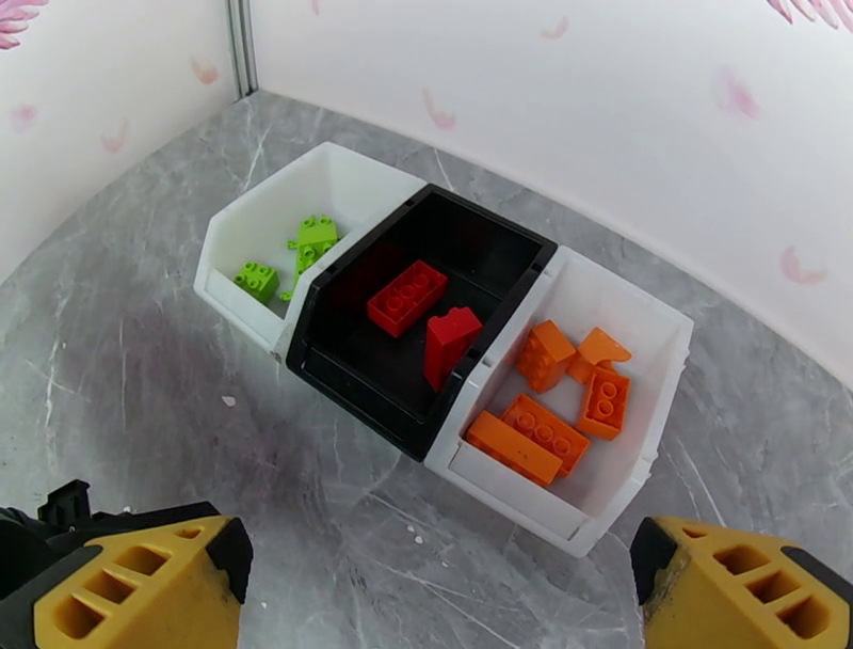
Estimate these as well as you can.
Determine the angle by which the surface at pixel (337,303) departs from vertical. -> 1°
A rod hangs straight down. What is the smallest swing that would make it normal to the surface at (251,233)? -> 89°
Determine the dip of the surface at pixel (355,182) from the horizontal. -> 87°
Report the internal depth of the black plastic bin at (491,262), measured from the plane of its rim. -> 7.6cm
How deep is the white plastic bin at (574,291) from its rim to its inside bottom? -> 7.6cm
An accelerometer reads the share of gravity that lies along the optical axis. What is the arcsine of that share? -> 54°
